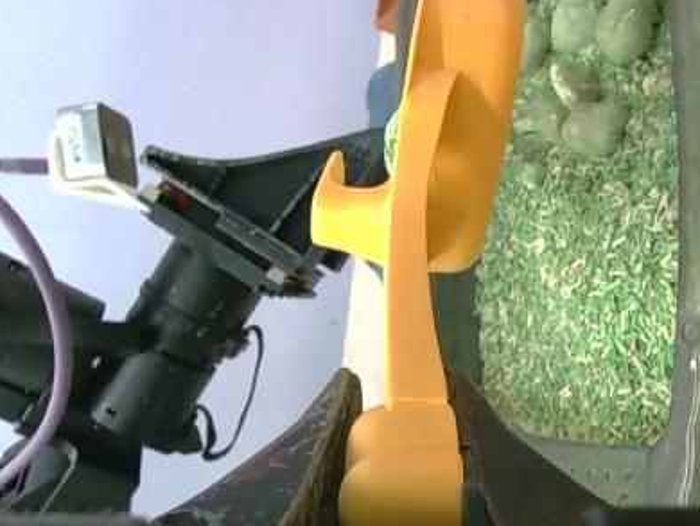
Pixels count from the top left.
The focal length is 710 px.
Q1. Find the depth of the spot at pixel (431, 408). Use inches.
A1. As far as I can tell, the spot at pixel (431, 408) is 4.3 inches from the camera.

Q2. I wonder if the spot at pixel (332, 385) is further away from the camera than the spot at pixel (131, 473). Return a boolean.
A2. false

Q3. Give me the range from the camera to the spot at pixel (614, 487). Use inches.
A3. The camera sees the spot at pixel (614, 487) at a depth of 8.9 inches.

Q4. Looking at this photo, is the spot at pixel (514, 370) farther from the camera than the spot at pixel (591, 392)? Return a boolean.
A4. true

